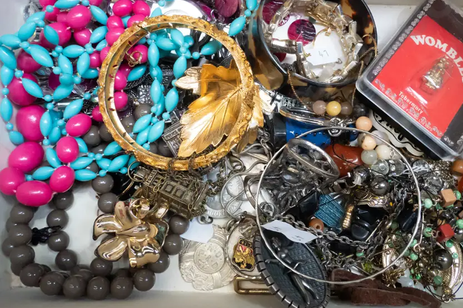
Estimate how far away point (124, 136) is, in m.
0.230
